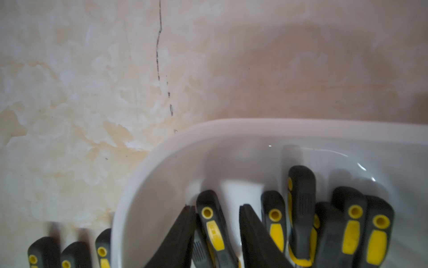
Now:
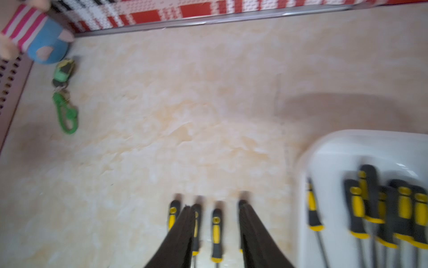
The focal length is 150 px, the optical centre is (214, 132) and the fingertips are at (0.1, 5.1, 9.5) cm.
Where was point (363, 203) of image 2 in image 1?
[285, 235]
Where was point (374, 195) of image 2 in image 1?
[305, 220]
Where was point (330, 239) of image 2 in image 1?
out of view
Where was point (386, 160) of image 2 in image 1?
[335, 153]
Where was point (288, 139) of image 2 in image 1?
[180, 123]
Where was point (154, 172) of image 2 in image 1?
out of view
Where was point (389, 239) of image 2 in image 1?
out of view
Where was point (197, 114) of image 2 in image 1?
[26, 85]
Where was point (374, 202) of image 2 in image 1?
[303, 231]
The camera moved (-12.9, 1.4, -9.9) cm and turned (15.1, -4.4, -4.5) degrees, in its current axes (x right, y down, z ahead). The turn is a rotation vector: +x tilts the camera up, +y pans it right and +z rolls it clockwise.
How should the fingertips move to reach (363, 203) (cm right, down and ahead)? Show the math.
Match in image 1: (285, 235)
Lens distortion: small
With the camera's turn undone = (285, 235) rotated by (-15.1, 4.4, 4.5) degrees = (310, 324)
Parallax in y = 324 − 203 = 121 px
Pixels from centre = 324 − 132 = 192 px
Depth = (focal length × move down − pixels from centre × move ahead) ÷ parallax = (150 × 1.4 − 192 × (-9.9)) ÷ 121 = (210 − (-1900.8)) ÷ 121 = 2110.8 ÷ 121 = 17.4 cm
Right of the camera ≈ 17.3 cm
Down from the camera ≈ 7.8 cm
Offset = (right, down, depth) − fingertips = (17.3, 7.8, 17.4) − (0.1, 5.1, 9.5) = (17.2, 2.7, 7.9) cm
If I closed now, would that point be between the fingertips? no
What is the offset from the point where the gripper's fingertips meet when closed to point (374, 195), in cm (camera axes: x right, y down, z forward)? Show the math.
Match in image 1: (305, 220)
Lens distortion: small
With the camera's turn undone = (305, 220) rotated by (-15.1, 4.4, 4.5) degrees = (336, 304)
Parallax in y = 304 − 195 = 109 px
Pixels from centre = 304 − 132 = 172 px
Depth = (focal length × move down − pixels from centre × move ahead) ÷ parallax = (150 × 1.4 − 172 × (-9.9)) ÷ 109 = (210 − (-1702.8)) ÷ 109 = 1912.8 ÷ 109 = 17.5 cm
Right of the camera ≈ 18.7 cm
Down from the camera ≈ 7.0 cm
Offset = (right, down, depth) − fingertips = (18.7, 7.0, 17.5) − (0.1, 5.1, 9.5) = (18.6, 1.9, 8.0) cm
If I closed now, would that point be between the fingertips? no
